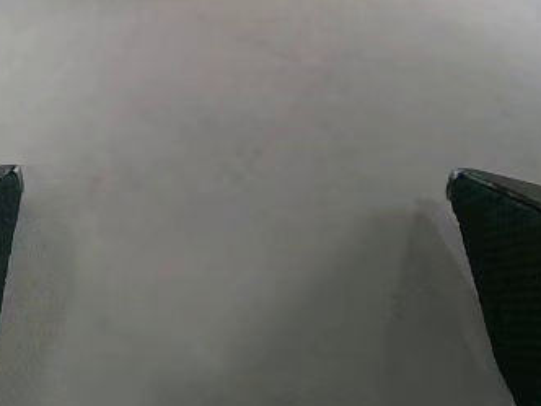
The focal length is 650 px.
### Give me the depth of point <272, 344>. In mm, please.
95 mm.

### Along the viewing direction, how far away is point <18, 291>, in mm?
93 mm.

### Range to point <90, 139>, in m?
0.109 m.

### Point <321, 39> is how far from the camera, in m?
0.131 m.

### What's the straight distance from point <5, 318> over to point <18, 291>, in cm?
0.4 cm.

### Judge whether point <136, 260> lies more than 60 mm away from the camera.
Yes.

